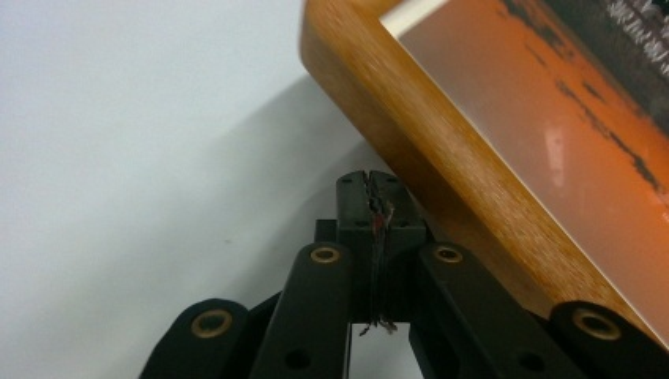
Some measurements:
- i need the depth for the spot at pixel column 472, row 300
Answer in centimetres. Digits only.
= 5.9
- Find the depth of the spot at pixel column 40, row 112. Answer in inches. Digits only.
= 5.3
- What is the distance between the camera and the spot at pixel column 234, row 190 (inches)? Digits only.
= 4.8
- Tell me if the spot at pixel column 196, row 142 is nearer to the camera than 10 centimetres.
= no
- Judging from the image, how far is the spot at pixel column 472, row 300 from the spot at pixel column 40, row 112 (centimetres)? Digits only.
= 16.7
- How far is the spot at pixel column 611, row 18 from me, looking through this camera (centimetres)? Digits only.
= 9.0
